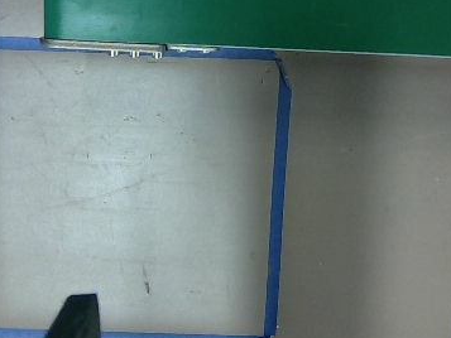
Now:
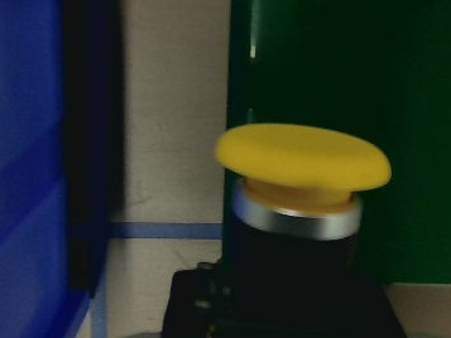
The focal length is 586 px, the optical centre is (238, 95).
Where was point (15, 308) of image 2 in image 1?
out of view
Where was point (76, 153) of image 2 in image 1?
out of view
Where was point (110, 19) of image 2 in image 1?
out of view
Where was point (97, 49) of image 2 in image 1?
out of view
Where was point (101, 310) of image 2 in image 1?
out of view
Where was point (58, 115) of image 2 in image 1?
out of view
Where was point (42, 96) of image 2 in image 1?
out of view
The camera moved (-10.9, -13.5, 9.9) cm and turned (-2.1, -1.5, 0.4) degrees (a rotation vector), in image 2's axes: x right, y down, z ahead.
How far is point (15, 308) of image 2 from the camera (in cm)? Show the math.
Same point in image 1: out of view, so can't triangulate
Estimated depth ≈ 26.0 cm
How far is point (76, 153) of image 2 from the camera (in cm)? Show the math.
Same point in image 1: out of view, so can't triangulate
Estimated depth ≈ 33.5 cm
